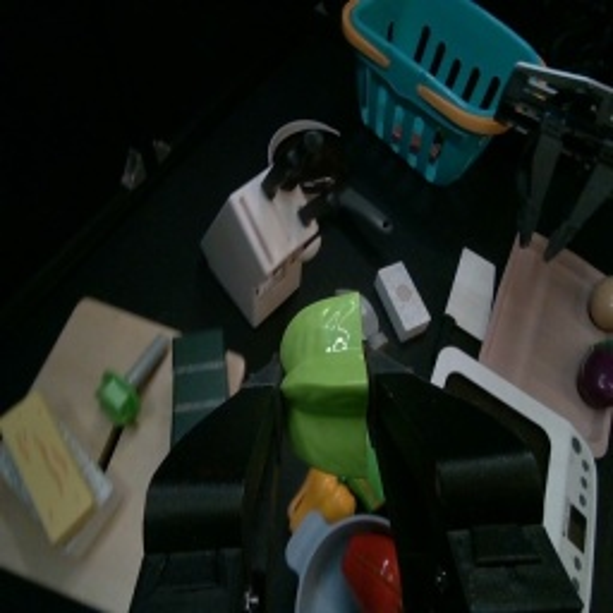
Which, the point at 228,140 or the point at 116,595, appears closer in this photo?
the point at 116,595

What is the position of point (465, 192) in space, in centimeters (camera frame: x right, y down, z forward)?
(23.8, -13.2, 56.3)

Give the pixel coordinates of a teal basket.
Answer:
(441,75)

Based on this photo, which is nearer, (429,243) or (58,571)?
(58,571)

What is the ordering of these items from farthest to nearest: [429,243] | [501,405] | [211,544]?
[429,243] → [501,405] → [211,544]

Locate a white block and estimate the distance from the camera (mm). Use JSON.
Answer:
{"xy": [259, 243], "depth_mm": 365}

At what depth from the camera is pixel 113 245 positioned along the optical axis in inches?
19.07

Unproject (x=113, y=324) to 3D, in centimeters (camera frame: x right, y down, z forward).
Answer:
(-16.5, 1.0, 31.7)

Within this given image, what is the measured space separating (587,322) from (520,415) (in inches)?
7.24

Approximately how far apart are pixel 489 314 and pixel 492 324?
0.043 ft

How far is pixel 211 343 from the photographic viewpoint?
0.889ft

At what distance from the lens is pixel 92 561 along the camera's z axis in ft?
0.792

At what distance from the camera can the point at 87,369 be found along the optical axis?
0.298 metres

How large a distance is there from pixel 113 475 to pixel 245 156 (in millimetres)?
403

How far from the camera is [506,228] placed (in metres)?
0.538

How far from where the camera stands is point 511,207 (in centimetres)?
55.7

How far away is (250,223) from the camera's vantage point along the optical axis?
0.365m

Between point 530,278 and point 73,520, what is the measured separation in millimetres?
533

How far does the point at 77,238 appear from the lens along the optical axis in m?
0.472
